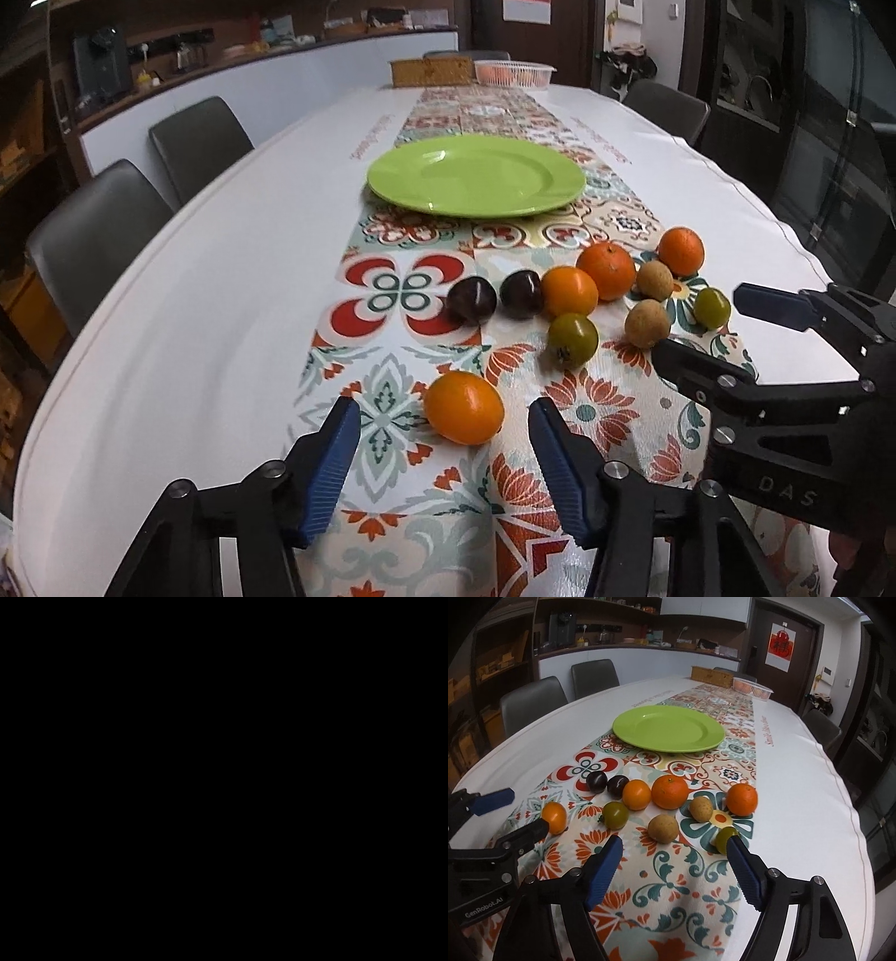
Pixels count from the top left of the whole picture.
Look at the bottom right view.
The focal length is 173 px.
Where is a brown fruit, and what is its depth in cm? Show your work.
Location: (663, 828)
Opposite edges: (652, 818), (675, 838)
Span in the image = sqrt((675 - 652)^2 + (838 - 818)^2) = 30 px
Actual span: about 2.8 cm
Distance from the camera = focal length * actual span / span in the image = 173 * 2.8 / 30 = 16.1 cm
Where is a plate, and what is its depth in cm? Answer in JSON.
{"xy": [668, 728], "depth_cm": 33.3}
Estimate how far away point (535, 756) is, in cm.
24.4
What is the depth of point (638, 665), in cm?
131.4
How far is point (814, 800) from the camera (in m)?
0.239
